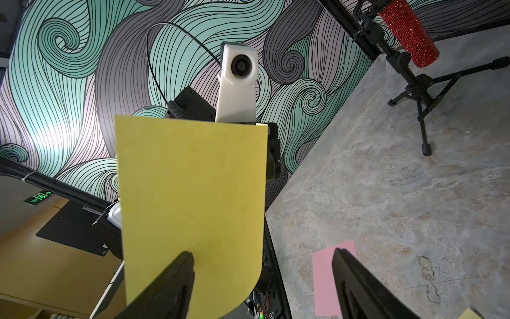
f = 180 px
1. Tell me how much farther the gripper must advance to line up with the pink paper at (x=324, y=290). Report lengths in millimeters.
Something like 162 millimeters.
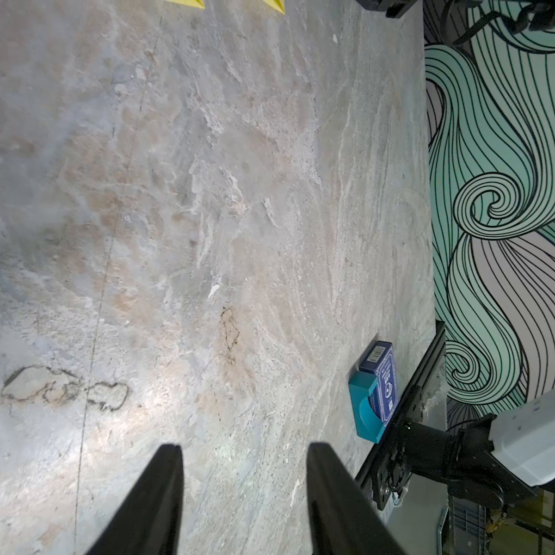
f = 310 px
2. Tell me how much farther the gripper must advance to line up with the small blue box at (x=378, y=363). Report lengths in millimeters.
Something like 232 millimeters.
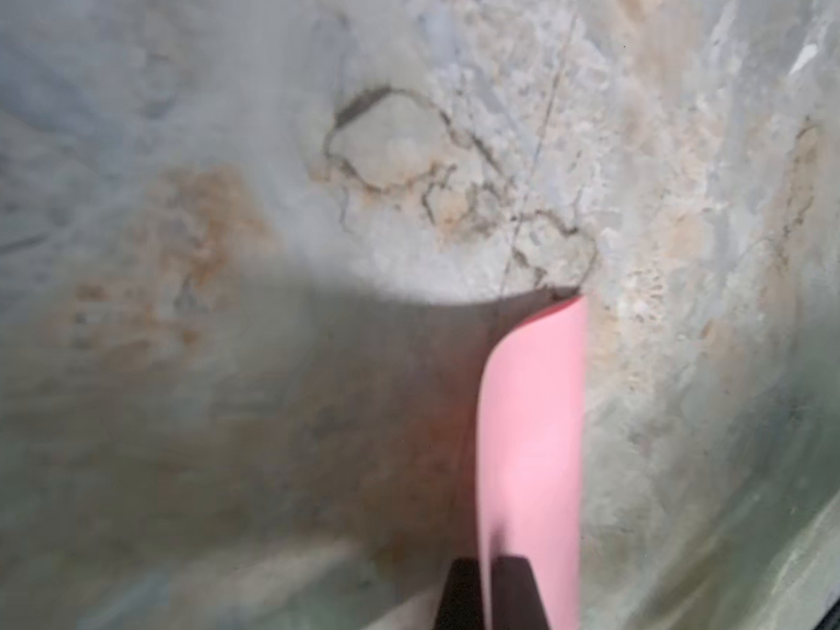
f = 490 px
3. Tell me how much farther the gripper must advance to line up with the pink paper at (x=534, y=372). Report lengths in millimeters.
Something like 18 millimeters.
